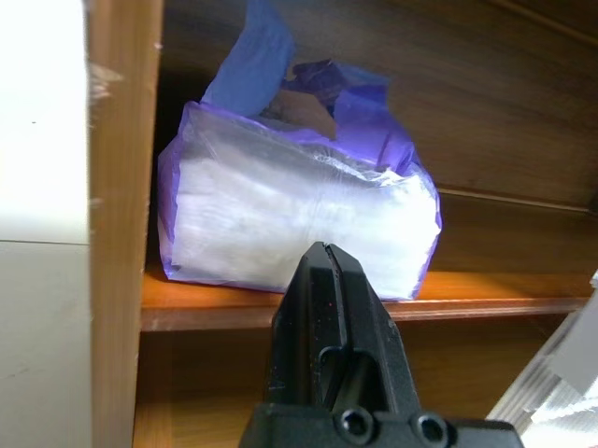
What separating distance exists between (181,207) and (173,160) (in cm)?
1.4

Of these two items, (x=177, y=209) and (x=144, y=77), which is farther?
(x=177, y=209)

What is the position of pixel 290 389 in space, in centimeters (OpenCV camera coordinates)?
(-0.2, 2.9, 6.4)

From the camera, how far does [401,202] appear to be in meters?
0.128

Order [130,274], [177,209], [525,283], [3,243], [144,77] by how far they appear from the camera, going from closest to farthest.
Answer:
[144,77]
[130,274]
[177,209]
[525,283]
[3,243]

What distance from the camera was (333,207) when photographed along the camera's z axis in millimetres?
119

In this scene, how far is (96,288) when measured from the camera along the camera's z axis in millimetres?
75

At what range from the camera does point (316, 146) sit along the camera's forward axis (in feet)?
0.379

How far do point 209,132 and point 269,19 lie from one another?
7.2 cm

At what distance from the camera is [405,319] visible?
0.160m

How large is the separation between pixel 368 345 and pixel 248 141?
6.7 centimetres

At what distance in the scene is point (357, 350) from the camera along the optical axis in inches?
2.80

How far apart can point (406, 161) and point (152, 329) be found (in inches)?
3.99

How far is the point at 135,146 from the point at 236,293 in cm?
7.3

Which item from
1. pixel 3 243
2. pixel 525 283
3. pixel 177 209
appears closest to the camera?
pixel 177 209

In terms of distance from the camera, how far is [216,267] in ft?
0.393

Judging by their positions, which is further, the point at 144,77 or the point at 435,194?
the point at 435,194

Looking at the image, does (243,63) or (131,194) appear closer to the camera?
(131,194)

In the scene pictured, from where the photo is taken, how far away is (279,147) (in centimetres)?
11.1

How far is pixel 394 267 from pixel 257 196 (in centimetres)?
6.3

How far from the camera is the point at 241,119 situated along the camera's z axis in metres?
0.108

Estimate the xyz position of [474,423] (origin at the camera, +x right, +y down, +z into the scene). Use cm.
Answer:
(3.1, 3.5, 6.4)

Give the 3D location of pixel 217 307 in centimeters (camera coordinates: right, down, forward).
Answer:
(-2.6, 2.6, 11.7)
